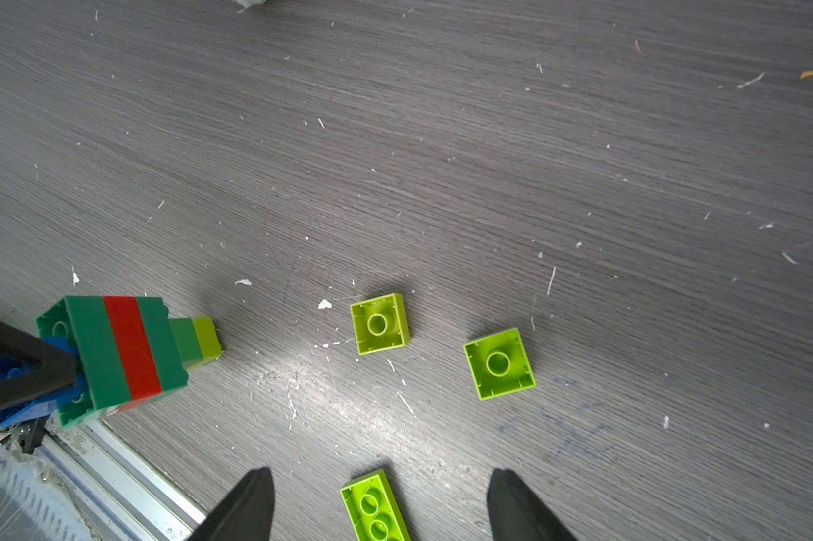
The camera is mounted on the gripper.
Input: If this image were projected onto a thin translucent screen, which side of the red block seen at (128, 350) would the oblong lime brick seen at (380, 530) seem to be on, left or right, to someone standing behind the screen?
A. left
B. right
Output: A
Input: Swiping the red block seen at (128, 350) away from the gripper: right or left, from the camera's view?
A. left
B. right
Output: A
